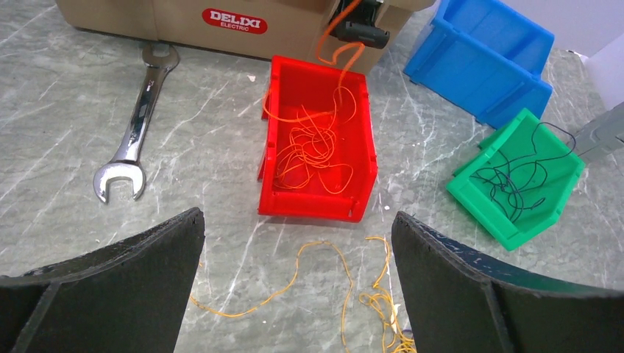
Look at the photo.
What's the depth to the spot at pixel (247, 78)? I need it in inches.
It's 17.5 in away.
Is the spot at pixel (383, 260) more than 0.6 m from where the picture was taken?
No
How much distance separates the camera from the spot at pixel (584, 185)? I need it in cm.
Maybe 56.6 cm.
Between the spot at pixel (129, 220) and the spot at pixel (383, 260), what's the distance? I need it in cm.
About 29.0 cm.
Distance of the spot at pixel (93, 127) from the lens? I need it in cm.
That's 35.4 cm.
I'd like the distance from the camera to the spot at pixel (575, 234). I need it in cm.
Approximately 50.8 cm.
